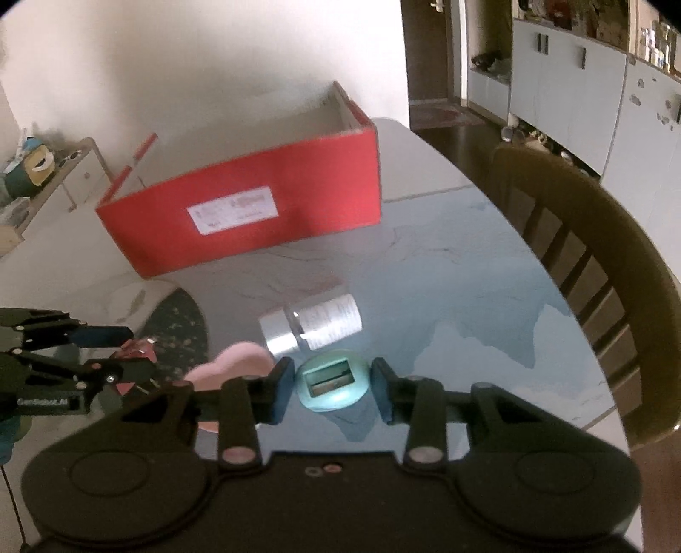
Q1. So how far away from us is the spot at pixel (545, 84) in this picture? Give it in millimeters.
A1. 1336mm.

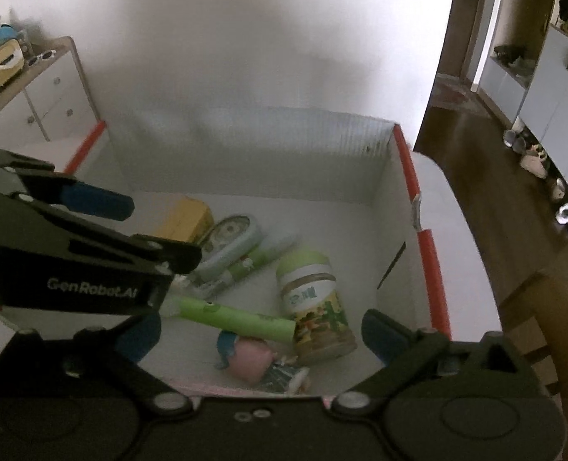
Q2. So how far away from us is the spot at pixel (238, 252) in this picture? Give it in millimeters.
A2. 250mm.

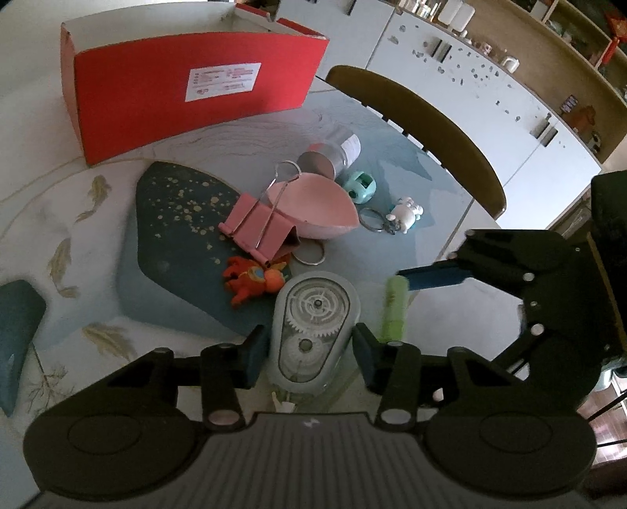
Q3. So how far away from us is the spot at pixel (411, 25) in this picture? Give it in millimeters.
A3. 1285mm.

